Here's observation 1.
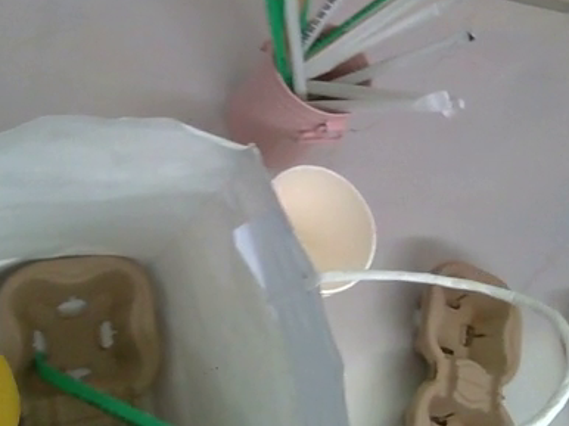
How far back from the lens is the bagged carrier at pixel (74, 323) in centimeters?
43.7cm
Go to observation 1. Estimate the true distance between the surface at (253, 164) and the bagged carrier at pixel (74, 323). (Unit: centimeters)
26.1cm
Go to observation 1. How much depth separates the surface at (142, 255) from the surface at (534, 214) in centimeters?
27.1cm
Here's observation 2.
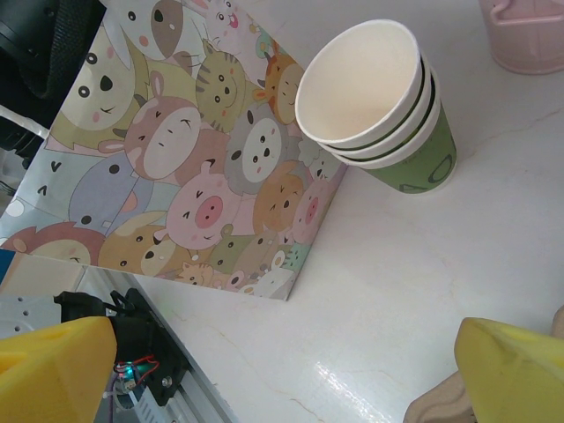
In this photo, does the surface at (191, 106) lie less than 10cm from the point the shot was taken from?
No
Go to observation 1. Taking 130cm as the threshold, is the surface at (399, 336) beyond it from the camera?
No
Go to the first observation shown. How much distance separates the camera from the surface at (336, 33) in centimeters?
48.3cm
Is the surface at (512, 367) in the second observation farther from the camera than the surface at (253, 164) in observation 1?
No
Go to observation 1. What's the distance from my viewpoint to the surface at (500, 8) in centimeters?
79.0cm
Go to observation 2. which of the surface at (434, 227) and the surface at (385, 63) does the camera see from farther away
The surface at (434, 227)
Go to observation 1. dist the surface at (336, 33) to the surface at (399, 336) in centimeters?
28.7cm
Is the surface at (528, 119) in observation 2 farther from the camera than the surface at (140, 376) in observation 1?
No
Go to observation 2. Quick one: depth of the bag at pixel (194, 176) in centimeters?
24.0cm
